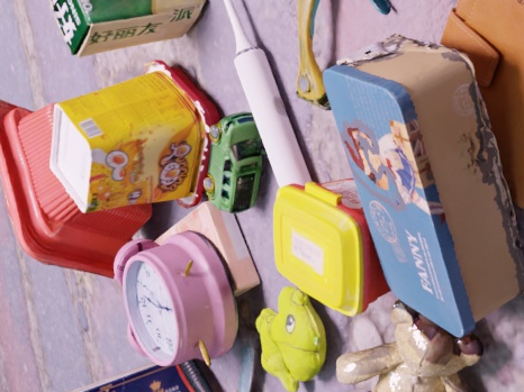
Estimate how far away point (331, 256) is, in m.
0.674
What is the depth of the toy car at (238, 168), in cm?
86.1
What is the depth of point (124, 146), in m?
0.868
